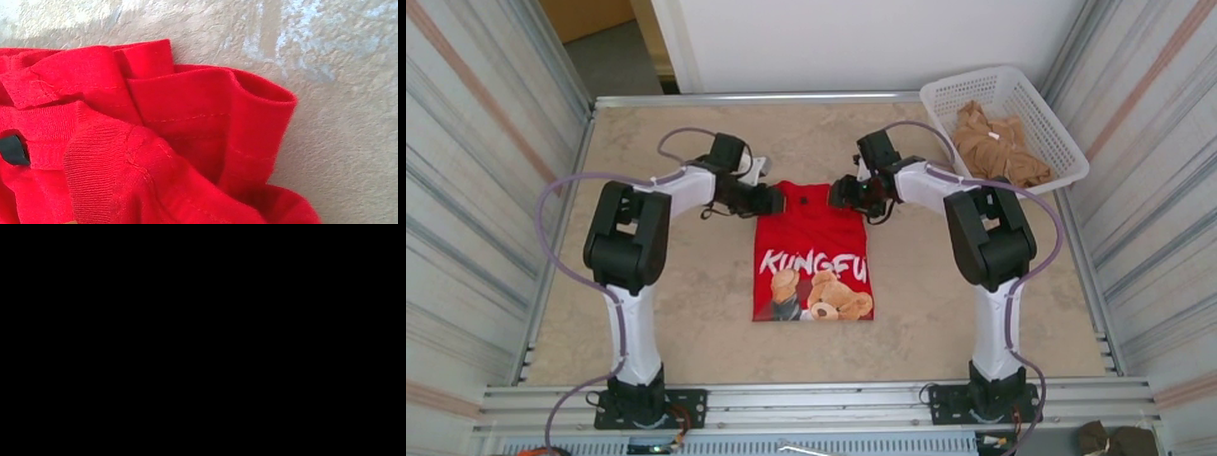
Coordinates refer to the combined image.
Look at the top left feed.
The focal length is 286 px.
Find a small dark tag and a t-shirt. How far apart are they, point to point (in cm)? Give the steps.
Small dark tag: pixel (12, 149), depth ≈ 12.6 cm
T-shirt: pixel (186, 122), depth ≈ 9.1 cm
Offset in the image plane ≈ 7.7 cm
Depth offset = 12.6 - 9.1 = 3.5 cm
Distance = √(offset in the image plane² + depth offset²) = √(7.7² + 3.5²) = 8.5 cm
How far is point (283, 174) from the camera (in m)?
0.088
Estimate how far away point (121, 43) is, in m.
0.110
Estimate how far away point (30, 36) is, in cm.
13.6
